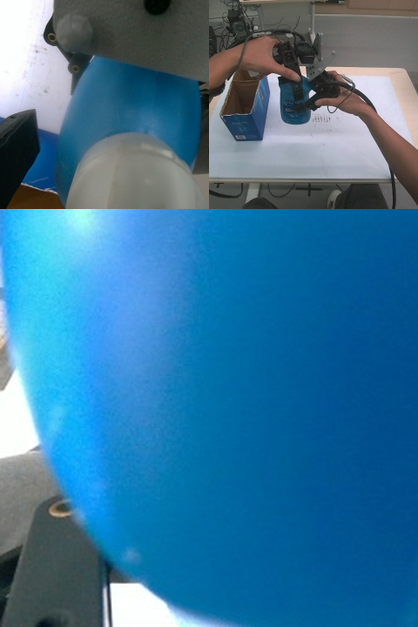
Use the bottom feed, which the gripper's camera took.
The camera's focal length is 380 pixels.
the glossy blue wall at pixel x=291, y=409 depth value: 5.1 centimeters
3D dist the glossy blue wall at pixel x=291, y=409 to the spot at pixel x=2, y=432: 132.7 centimeters
the spot at pixel x=21, y=429 z distance from camera: 121.3 centimeters
the spot at pixel x=2, y=432 camera depth: 120.4 centimeters
